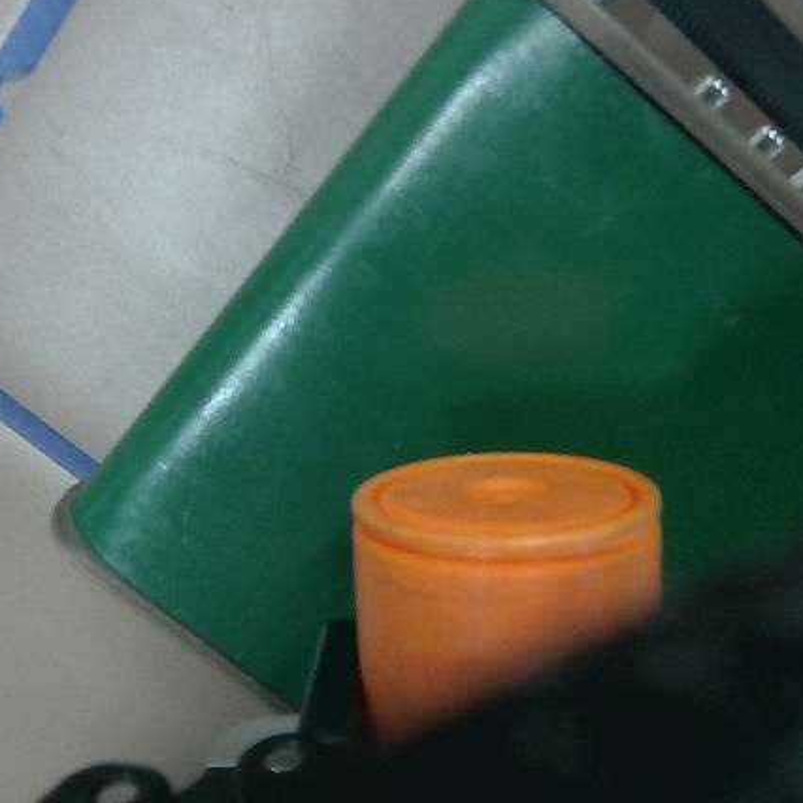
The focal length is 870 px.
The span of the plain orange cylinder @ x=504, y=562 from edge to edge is 4.6 centimetres.
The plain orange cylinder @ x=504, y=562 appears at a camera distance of 12.0 centimetres.
